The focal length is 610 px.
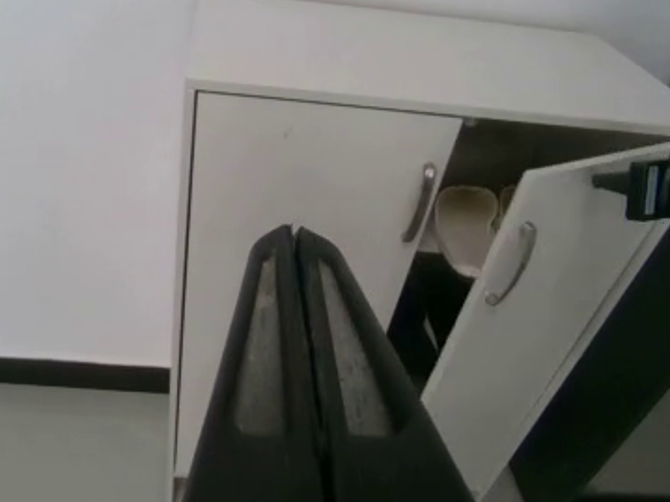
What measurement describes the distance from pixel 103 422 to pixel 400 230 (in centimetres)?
67.5

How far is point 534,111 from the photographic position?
1.773ft

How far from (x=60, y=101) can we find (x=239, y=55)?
12.97 inches

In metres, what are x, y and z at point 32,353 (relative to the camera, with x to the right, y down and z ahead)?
(-0.511, 0.173, 0.968)

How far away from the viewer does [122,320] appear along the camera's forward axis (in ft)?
3.130

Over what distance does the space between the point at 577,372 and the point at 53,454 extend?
82.1cm

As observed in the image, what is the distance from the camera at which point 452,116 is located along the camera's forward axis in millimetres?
530

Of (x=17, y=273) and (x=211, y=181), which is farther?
(x=17, y=273)

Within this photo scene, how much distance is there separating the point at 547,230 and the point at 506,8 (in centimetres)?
30.7

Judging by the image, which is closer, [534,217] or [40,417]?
[534,217]

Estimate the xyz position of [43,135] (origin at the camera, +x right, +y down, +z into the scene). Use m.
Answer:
(-0.373, -0.150, 0.745)

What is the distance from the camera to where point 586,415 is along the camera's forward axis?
3.054ft

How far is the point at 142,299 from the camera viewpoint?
36.71 inches

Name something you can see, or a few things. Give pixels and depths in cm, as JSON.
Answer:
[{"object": "cabinet", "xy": [396, 71], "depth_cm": 55.7}]

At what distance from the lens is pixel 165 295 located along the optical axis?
933mm

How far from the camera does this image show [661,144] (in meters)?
0.589

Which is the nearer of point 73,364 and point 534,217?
point 534,217

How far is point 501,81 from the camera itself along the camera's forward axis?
58.8 centimetres
